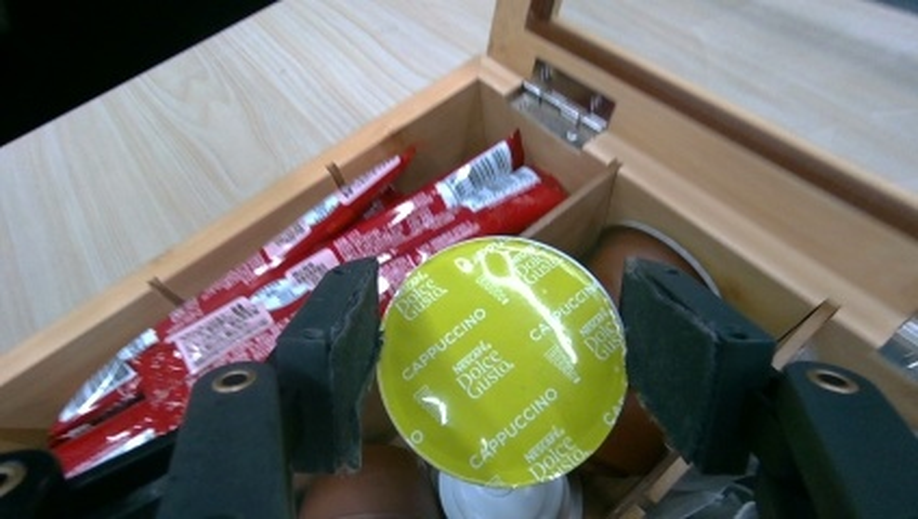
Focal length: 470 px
Input: What's the yellow-green Cappuccino lid near (x=501, y=362)'s width, in inches? Just the number.
Output: 1.8
